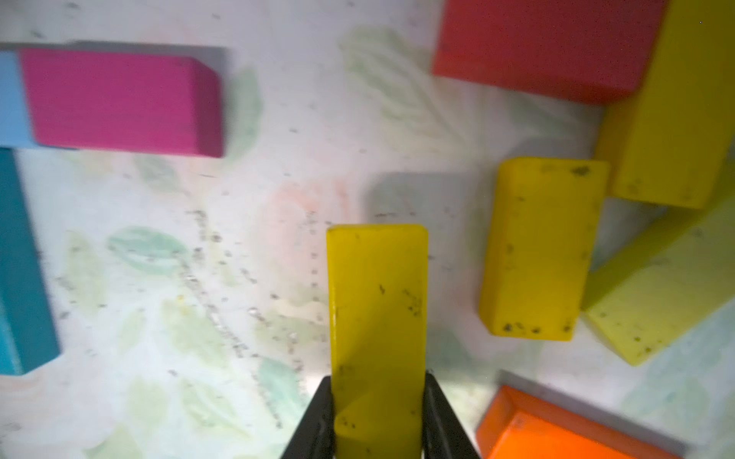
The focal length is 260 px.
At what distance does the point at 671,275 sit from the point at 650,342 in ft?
0.08

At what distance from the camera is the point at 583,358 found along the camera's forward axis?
10.7 cm

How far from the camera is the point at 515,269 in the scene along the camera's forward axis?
0.286 feet

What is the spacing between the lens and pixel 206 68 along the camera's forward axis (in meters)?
0.09

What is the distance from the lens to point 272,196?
0.337 ft

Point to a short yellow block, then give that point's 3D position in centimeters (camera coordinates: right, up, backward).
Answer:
(378, 298), at (0.3, -1.8, -7.7)

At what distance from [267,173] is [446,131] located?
0.07 metres

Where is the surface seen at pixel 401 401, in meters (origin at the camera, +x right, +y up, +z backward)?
(0.010, -0.048, -0.080)

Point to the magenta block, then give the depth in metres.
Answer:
(119,103), 0.085 metres

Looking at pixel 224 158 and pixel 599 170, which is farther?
pixel 224 158

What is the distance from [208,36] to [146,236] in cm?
7.9

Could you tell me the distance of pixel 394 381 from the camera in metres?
0.08

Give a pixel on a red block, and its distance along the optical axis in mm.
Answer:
(536, 48), 75 mm

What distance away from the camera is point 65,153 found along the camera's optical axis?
4.16 inches

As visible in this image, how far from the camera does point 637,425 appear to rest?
0.368ft

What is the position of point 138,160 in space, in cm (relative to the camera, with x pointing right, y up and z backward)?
(-9.3, 2.8, -10.4)

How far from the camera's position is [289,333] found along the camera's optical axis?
0.12 metres

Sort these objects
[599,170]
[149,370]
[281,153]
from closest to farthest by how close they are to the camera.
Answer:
1. [599,170]
2. [281,153]
3. [149,370]

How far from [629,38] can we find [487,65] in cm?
4.0

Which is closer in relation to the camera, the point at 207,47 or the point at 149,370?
the point at 207,47
